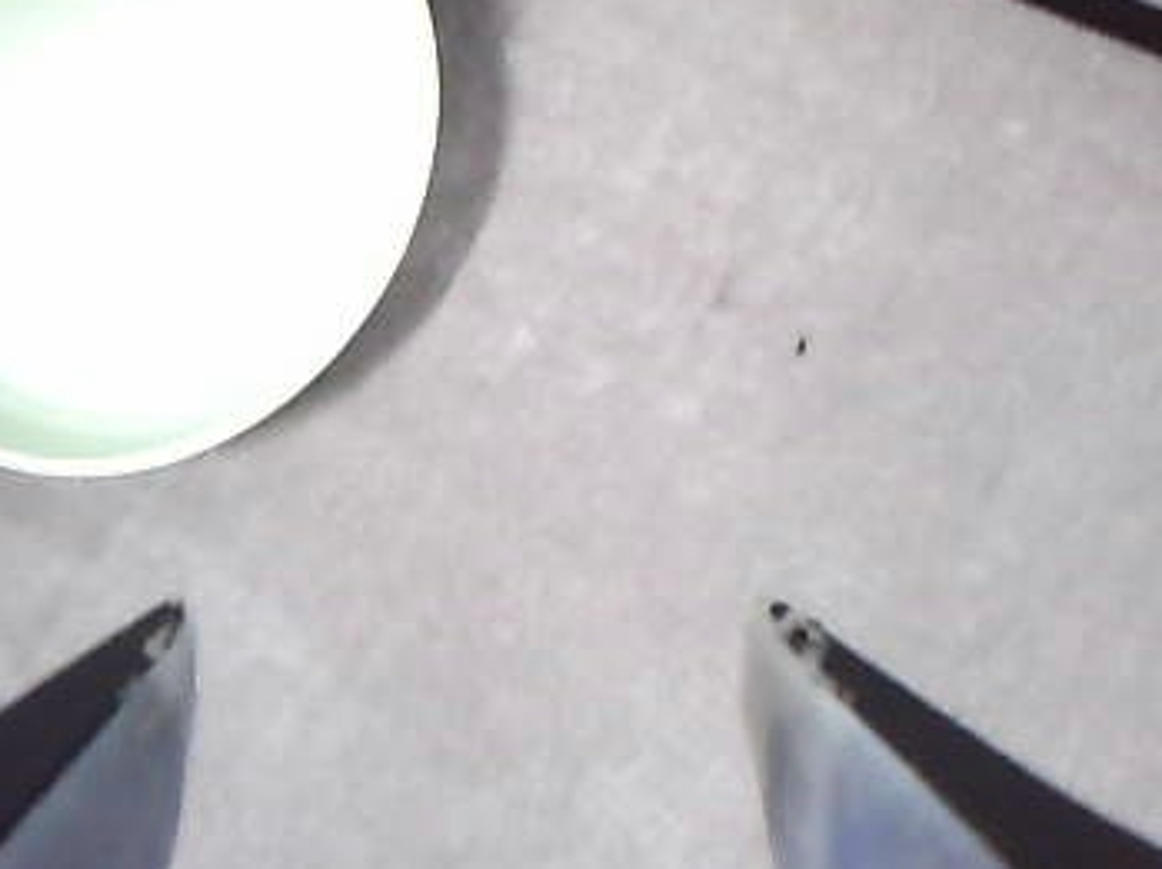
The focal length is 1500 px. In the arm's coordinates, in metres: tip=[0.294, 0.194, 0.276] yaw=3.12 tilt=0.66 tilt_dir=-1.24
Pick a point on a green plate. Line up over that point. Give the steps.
Green plate: at (104, 221)
Going straight down, the gripper lands at: (750, 693)
Gap right in the image ≈ -0.188 m
Gap up in the image ≈ 0.137 m
Image right, in the arm's axes = (cos(yaw), sin(yaw)) = (cos(3.12), sin(3.12)) = (-1.000, 0.022)
Image up, in the arm's axes = (-sin(yaw), cos(yaw)) = (-0.022, -1.000)
Move = gap right × image right + gap up × image up = -0.188 × (-1.000, 0.022) + 0.137 × (-0.022, -1.000) = (0.185, -0.141) m
Target = tip + move = (0.294, 0.194) + (0.185, -0.141) = (0.479, 0.053) m
Length of the move = √(0.185² + (-0.141)²) = 0.233 m
Lined up already (within 0.02 m)? 0.233 ≥ 0.02, so no
